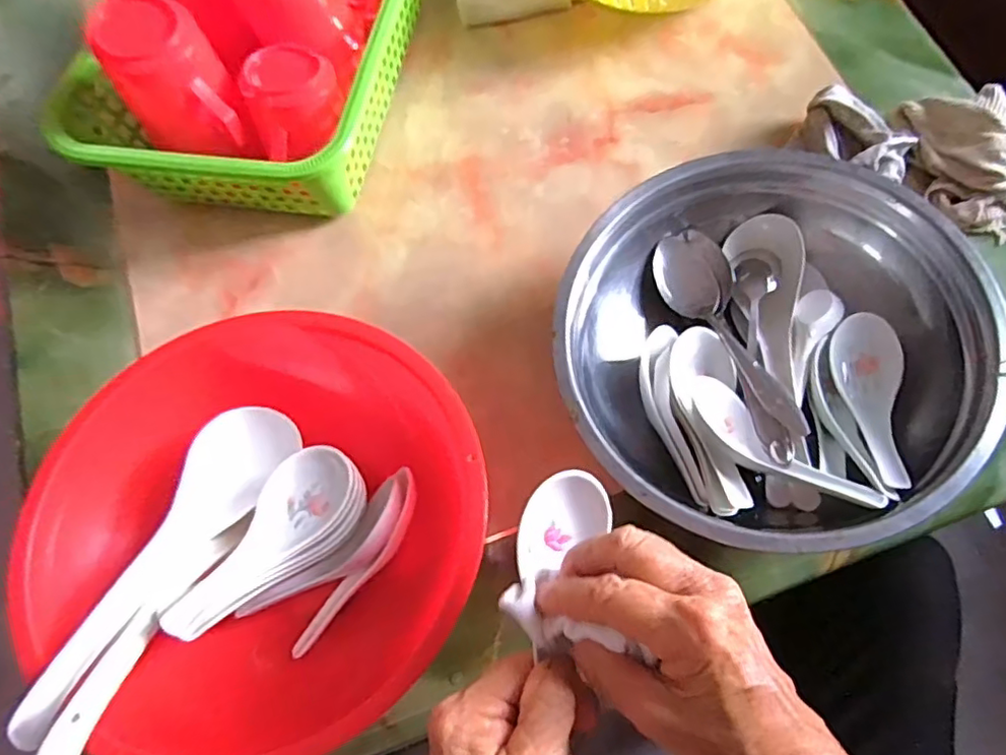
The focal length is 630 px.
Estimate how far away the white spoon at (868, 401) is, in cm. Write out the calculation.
Edge pixels: (874, 313), (885, 487)
True span across the line of sight ≈ 10.8 cm
Apparent span = √((885 − 874)² + (487 − 313)²) = 174 px
Distance = focal length × true span / apparent span = 630 × 10.8 / 174 = 39.1 cm
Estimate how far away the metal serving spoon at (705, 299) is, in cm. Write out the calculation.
Edge pixels: (685, 230), (790, 441)
True span across the line of sight ≈ 15.4 cm
Apparent span = √((790 − 685)² + (441 − 230)²) = 236 px
Distance = focal length × true span / apparent span = 630 × 15.4 / 236 = 41.1 cm
